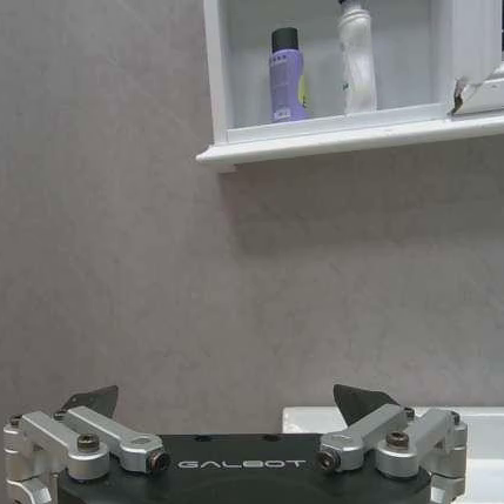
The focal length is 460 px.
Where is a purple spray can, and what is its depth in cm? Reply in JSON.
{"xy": [286, 61], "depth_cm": 57.8}
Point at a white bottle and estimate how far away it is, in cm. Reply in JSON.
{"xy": [356, 41], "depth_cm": 54.8}
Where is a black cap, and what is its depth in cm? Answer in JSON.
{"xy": [286, 35], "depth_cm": 57.9}
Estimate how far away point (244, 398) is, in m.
0.731
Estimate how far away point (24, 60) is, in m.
0.722
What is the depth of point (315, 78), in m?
0.640
